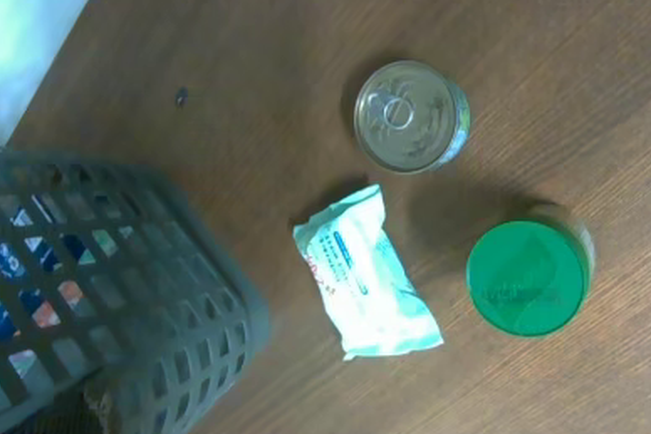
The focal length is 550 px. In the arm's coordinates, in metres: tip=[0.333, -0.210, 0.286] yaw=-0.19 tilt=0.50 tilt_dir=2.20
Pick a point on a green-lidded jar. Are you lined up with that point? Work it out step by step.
Green-lidded jar: pixel (531, 265)
Going straight down, the gripper lands at: (550, 226)
Gap right in the image ~ -0.008 m
Gap up in the image ~ -0.021 m
Image right, in the arm's axes = (cos(yaw), sin(yaw)) = (cos(-0.19), sin(-0.19)) = (0.982, -0.189)
Image up, in the arm's axes = (-sin(yaw), cos(yaw)) = (0.189, 0.982)
Move = gap right * image right + gap up * image up = -0.008 * (0.982, -0.189) + (-0.021) * (0.189, 0.982) = (-0.012, -0.019) m
Target = tip + move = (0.333, -0.210) + (-0.012, -0.019) = (0.321, -0.229) m
Distance to move = sqrt((-0.012)**2 + (-0.019)**2) = 0.022 m
Lined up (within 0.02 m)? 0.022 >= 0.02, so no
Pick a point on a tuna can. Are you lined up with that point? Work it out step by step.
Tuna can: pixel (411, 108)
Going straight down, the gripper lands at: (550, 226)
Gap right in the image ~ -0.098 m
Gap up in the image ~ 0.068 m
Image right, in the arm's axes = (cos(yaw), sin(yaw)) = (cos(-0.19), sin(-0.19)) = (0.982, -0.189)
Image up, in the arm's axes = (-sin(yaw), cos(yaw)) = (0.189, 0.982)
Move = gap right * image right + gap up * image up = -0.098 * (0.982, -0.189) + 0.068 * (0.189, 0.982) = (-0.083, 0.085) m
Target = tip + move = (0.333, -0.210) + (-0.083, 0.085) = (0.250, -0.125) m
Distance to move = sqrt((-0.083)**2 + 0.085**2) = 0.119 m
Lined up (within 0.02 m)? 0.119 >= 0.02, so no
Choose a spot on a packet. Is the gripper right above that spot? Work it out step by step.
Packet: pixel (374, 307)
Going straight down, the gripper lands at: (550, 226)
Gap right in the image ~ -0.122 m
Gap up in the image ~ -0.070 m
Image right, in the arm's axes = (cos(yaw), sin(yaw)) = (cos(-0.19), sin(-0.19)) = (0.982, -0.189)
Image up, in the arm's axes = (-sin(yaw), cos(yaw)) = (0.189, 0.982)
Move = gap right * image right + gap up * image up = -0.122 * (0.982, -0.189) + (-0.070) * (0.189, 0.982) = (-0.133, -0.046) m
Target = tip + move = (0.333, -0.210) + (-0.133, -0.046) = (0.200, -0.256) m
Distance to move = sqrt((-0.133)**2 + (-0.046)**2) = 0.141 m
Lined up (within 0.02 m)? 0.141 >= 0.02, so no
